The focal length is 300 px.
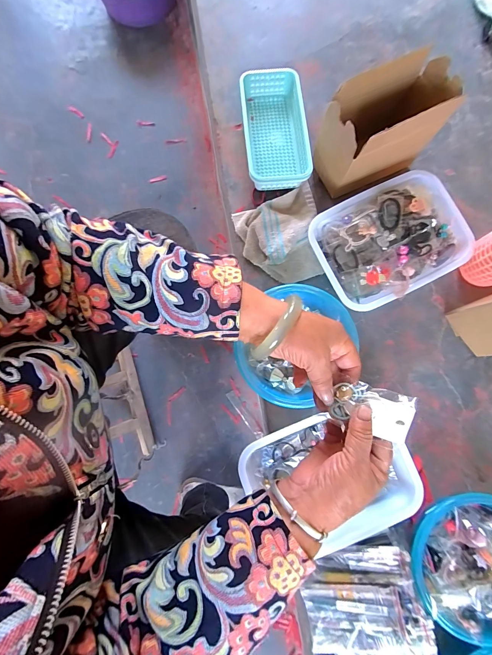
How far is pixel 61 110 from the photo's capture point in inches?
34.72

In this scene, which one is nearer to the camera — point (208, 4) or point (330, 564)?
point (330, 564)

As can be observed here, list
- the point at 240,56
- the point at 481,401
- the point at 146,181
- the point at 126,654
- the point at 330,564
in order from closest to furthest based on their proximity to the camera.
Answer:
the point at 126,654 < the point at 330,564 < the point at 481,401 < the point at 240,56 < the point at 146,181

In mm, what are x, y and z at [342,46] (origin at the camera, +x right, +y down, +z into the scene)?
(228, -669, 709)

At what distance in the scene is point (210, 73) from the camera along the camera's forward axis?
0.704 meters

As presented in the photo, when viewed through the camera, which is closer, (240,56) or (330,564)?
(330,564)

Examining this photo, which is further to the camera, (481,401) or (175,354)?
(175,354)

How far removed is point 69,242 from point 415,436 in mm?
669

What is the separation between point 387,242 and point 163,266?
45.6 centimetres

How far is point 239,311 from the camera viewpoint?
0.891 feet

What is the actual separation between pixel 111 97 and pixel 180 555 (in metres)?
1.140

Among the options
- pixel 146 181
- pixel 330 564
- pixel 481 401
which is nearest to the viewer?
pixel 330 564

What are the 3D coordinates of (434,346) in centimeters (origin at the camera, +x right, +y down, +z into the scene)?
(39.4, 4.0, 63.0)

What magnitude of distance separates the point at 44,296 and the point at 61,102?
3.270 ft

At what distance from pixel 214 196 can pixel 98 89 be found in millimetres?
494

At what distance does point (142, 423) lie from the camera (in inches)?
29.44

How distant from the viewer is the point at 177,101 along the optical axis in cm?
88.4

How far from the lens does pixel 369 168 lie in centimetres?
59.8

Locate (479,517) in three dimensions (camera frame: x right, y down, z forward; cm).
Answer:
(40.2, 32.8, 52.1)

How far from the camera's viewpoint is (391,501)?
0.536m

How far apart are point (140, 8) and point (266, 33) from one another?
0.437 m

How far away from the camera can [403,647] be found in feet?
1.440

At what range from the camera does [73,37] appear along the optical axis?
0.931 metres
